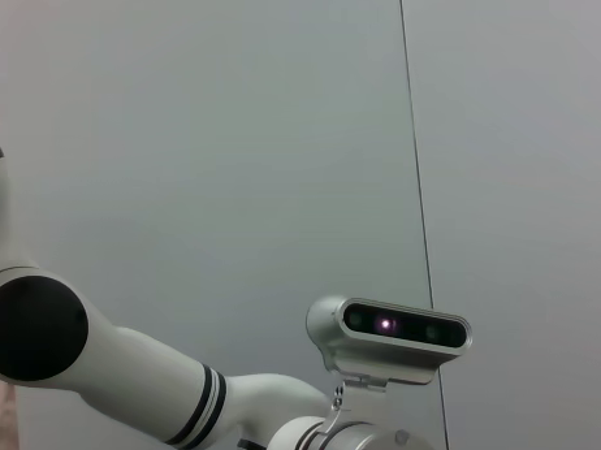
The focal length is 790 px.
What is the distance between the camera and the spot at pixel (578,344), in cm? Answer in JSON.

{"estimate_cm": 73.1}

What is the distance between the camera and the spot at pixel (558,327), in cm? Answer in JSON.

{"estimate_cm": 73.3}

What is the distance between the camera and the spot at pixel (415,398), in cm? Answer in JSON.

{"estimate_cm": 73.4}

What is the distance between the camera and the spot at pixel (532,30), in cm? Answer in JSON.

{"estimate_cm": 74.9}

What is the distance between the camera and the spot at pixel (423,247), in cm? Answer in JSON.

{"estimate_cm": 74.1}

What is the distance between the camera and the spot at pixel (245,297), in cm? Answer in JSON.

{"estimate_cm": 73.9}

